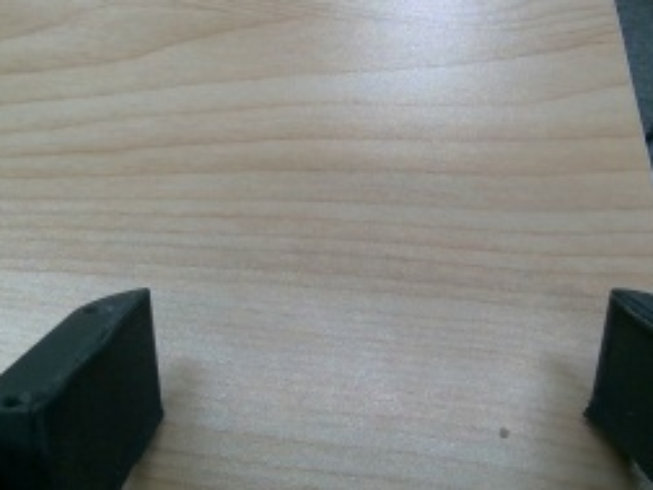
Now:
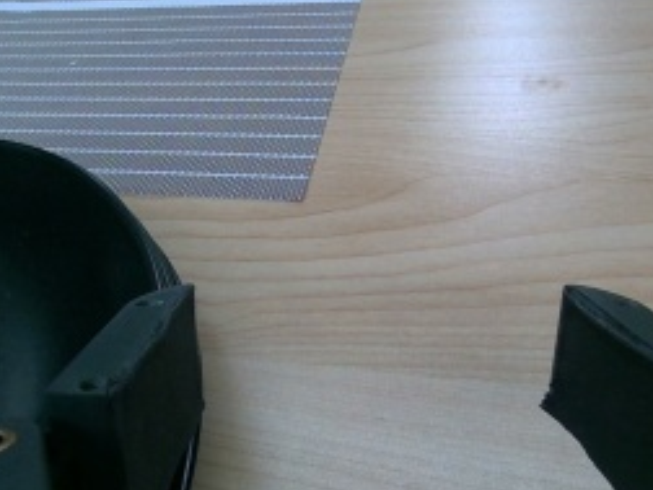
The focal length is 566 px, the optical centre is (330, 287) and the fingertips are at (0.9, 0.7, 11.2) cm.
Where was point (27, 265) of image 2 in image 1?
out of view
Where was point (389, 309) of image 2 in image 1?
out of view
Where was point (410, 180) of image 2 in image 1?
[75, 9]
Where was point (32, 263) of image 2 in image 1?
out of view
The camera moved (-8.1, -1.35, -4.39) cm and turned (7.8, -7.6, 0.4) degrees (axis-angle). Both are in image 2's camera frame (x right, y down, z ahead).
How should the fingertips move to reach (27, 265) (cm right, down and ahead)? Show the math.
Same point in image 1: out of view, so can't triangulate
Depth by eye ~ 18.2 cm
Right of the camera = (x - centre x) * depth / focal length = (27 - 330) * 18.2 / 566 = -9.7 cm
Down from the camera = (y - centre y) * depth / focal length = (265 - 287) * 18.2 / 566 = -0.7 cm
From the fingertips = (right, down, depth) - fingertips = (-9.7, -0.7, 18.2) - (0.9, 0.7, 11.2) = (-10.6, -1.4, 7.0) cm
Between the fingers? no
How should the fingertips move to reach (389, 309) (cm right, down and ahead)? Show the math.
Same point in image 1: out of view, so can't triangulate
Depth by eye ~ 18.3 cm
Right of the camera = (x - centre x) * depth / focal length = (389 - 330) * 18.3 / 566 = 1.9 cm
Down from the camera = (y - centre y) * depth / focal length = (309 - 287) * 18.3 / 566 = 0.7 cm
From the fingertips = (right, down, depth) - fingertips = (1.9, 0.7, 18.3) - (0.9, 0.7, 11.2) = (1.0, 0.0, 7.1) cm
Between the fingers? no
